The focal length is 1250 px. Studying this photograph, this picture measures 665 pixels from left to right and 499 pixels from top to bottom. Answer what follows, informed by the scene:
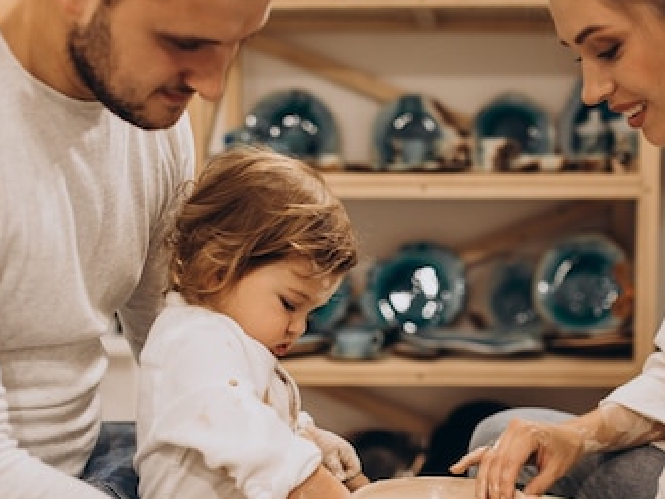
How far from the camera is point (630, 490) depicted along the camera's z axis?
1.92 m

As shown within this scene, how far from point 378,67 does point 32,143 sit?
2.44 m

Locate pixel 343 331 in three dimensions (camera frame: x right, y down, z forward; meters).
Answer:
(0.03, 0.23, 3.53)

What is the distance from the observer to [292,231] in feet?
5.54

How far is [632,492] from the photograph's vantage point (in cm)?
192

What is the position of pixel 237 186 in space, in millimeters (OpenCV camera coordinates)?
(-131, -86, 1737)

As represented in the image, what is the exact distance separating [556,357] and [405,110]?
2.84 feet

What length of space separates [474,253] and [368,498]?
223 cm

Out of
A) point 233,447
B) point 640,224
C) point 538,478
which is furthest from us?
point 640,224

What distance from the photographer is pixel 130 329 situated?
2.02m

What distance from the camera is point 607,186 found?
3.35 meters

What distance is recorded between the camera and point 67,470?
1725 mm

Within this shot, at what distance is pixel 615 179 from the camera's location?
11.0 ft

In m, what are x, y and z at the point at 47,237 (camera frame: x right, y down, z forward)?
(-0.35, -0.01, 1.57)

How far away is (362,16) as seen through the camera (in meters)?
3.81

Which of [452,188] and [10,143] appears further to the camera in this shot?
[452,188]

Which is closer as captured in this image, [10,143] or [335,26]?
[10,143]

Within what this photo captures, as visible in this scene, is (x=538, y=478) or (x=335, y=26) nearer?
(x=538, y=478)

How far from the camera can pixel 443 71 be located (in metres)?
3.88

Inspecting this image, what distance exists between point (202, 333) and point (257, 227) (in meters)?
0.17

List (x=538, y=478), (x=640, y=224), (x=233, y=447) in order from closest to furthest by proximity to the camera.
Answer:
(x=233, y=447), (x=538, y=478), (x=640, y=224)

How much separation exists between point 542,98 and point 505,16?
0.92ft

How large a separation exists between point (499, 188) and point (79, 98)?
76.4 inches
